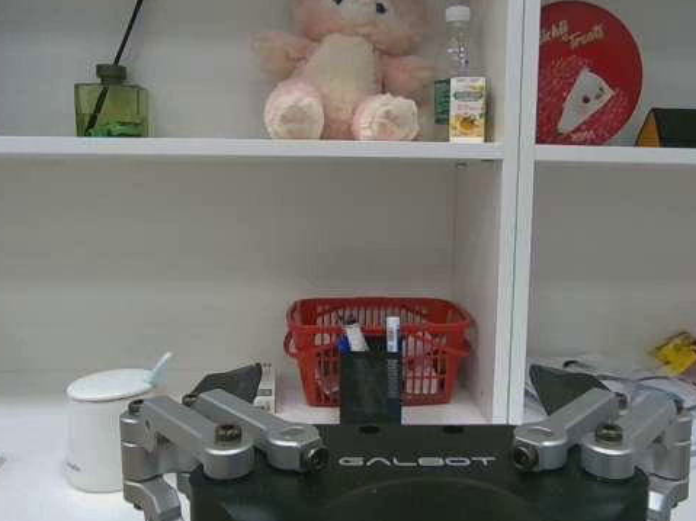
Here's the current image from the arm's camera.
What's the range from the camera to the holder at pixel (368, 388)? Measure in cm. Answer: 64.4
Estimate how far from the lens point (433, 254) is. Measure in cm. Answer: 90.3
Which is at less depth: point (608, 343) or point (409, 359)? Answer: point (409, 359)
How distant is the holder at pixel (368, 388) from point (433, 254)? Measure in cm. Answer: 32.1
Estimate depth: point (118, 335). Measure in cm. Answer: 89.8
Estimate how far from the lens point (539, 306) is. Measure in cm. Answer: 91.9
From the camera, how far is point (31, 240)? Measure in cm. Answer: 87.4
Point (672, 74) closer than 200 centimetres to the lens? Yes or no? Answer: Yes
